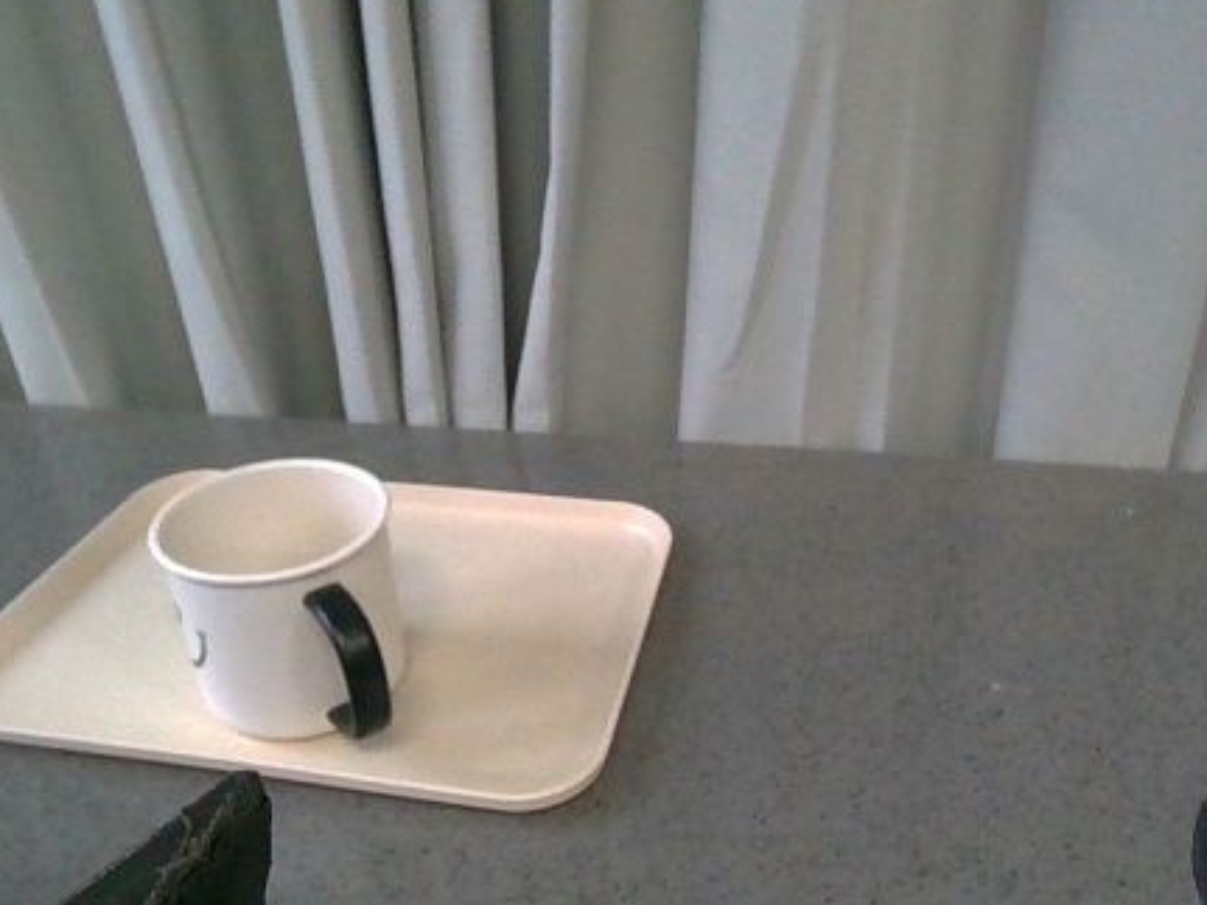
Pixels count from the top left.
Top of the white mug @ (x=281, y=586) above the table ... 0.08 m
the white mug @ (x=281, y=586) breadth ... 0.08 m
